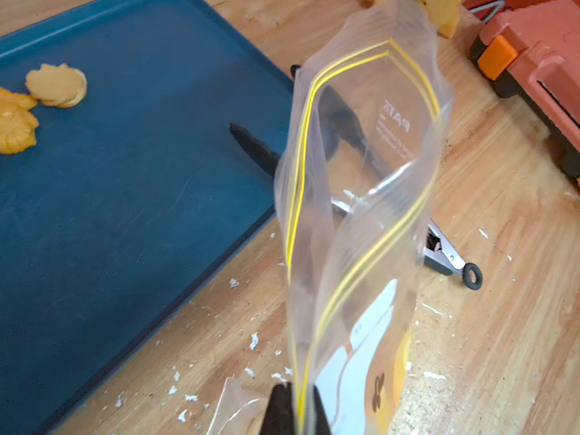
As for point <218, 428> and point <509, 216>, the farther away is point <509, 216>.
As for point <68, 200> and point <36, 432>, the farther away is point <68, 200>.
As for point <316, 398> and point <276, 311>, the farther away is point <276, 311>.
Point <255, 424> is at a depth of 22 cm.
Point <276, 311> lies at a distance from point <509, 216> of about 27 cm.
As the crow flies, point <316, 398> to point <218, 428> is 17 cm.
